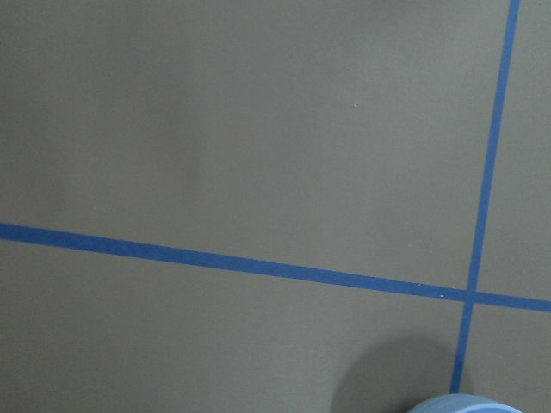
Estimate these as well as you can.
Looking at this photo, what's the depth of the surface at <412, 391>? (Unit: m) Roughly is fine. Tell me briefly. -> 0.33m from the camera.
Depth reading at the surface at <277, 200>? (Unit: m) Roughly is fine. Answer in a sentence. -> Its depth is about 0.29m.
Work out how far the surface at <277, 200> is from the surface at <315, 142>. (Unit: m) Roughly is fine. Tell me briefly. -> roughly 0.05m
